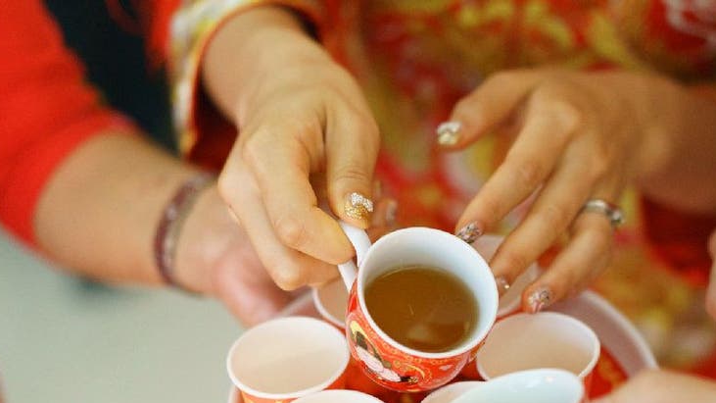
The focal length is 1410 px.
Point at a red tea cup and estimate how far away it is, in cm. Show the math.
Location: (390, 350)
Opposite edges: (406, 390), (419, 227)
Apparent size = sqrt((419 - 406)**2 + (390 - 227)**2) = 164 px
Actual size ~ 7.0 cm
Distance = focal length * actual size / apparent size = 1410 * 7.0 / 164 = 60.2 cm
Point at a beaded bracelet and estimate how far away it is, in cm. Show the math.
Location: (175, 226)
Opposite edges: (160, 278), (194, 175)
Apparent size = sqrt((194 - 160)**2 + (278 - 175)**2) = 108 px
Actual size ~ 5.7 cm
Distance = focal length * actual size / apparent size = 1410 * 5.7 / 108 = 74.4 cm
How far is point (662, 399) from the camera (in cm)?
49.1
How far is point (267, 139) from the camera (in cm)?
61.5
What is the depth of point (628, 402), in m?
0.492
